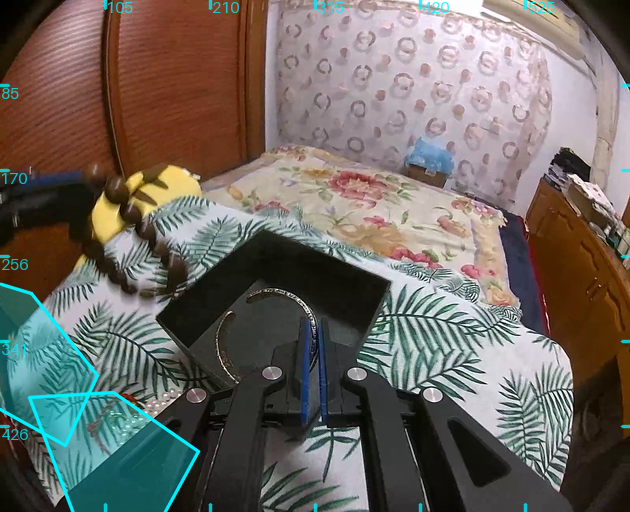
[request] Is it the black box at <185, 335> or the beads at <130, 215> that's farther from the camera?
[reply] The black box.
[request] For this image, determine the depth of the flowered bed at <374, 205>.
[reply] Approximately 37.6 inches.
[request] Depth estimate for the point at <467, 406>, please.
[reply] Approximately 6.0 inches.
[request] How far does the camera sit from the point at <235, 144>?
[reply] Approximately 44.7 inches.
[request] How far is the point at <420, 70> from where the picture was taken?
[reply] Approximately 48.5 inches.
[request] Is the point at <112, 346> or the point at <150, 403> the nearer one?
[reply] The point at <150, 403>.
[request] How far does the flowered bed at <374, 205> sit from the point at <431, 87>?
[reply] Approximately 51.1 inches.
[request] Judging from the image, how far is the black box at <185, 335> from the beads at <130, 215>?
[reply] Approximately 5.1 inches.
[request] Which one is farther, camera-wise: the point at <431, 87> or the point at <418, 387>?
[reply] The point at <431, 87>.
